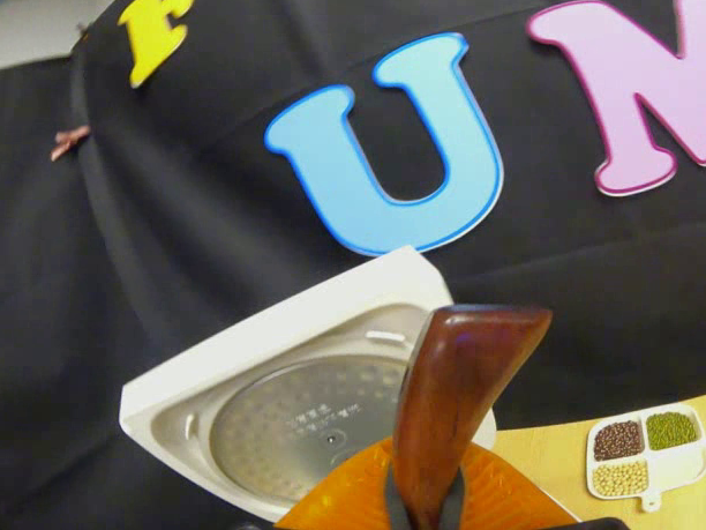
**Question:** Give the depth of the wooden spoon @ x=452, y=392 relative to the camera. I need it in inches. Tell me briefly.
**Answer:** About 3.3 inches from the camera.

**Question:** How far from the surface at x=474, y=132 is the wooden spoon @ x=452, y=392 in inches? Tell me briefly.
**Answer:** Roughly 16.7 inches in a straight line.

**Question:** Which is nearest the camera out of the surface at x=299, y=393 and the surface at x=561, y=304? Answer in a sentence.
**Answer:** The surface at x=299, y=393 is closest.

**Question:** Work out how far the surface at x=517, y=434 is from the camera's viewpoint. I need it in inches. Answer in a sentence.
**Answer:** It's roughly 18.3 inches from the lens.

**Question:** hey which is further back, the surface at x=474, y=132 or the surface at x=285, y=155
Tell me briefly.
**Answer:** Looks like the surface at x=285, y=155.

